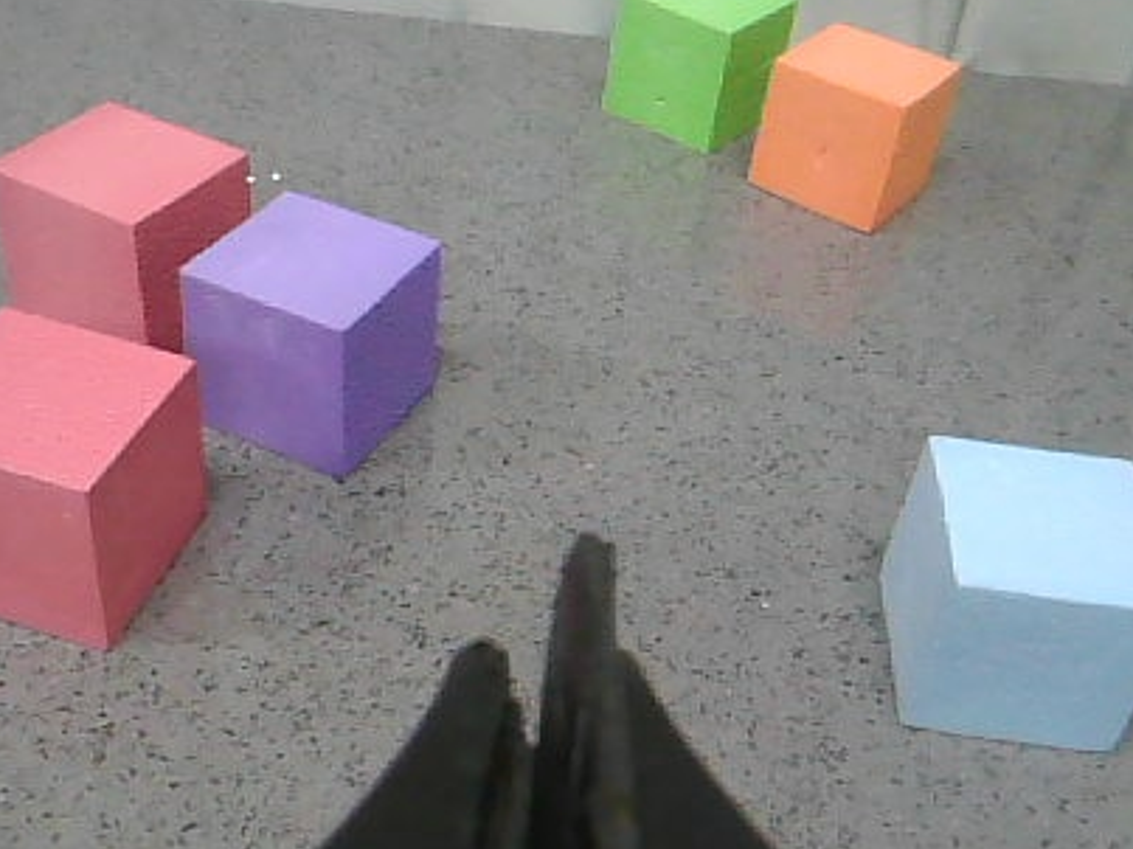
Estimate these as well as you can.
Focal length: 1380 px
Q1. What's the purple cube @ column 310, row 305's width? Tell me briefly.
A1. Best guess: 0.092 meters.

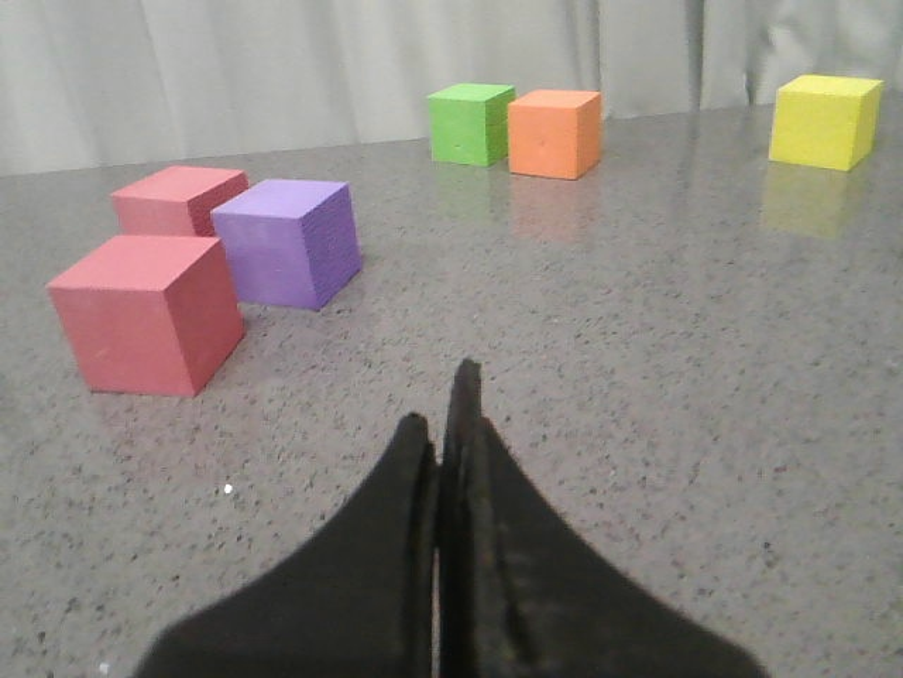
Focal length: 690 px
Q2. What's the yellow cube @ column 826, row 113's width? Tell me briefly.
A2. Best guess: 0.081 meters.

